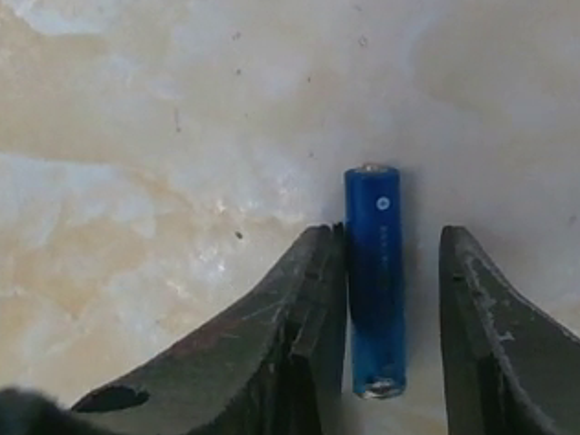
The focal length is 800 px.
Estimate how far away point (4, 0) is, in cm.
14.9
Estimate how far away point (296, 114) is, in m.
0.15
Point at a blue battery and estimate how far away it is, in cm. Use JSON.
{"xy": [373, 219], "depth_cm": 14.5}
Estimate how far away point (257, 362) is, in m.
0.08
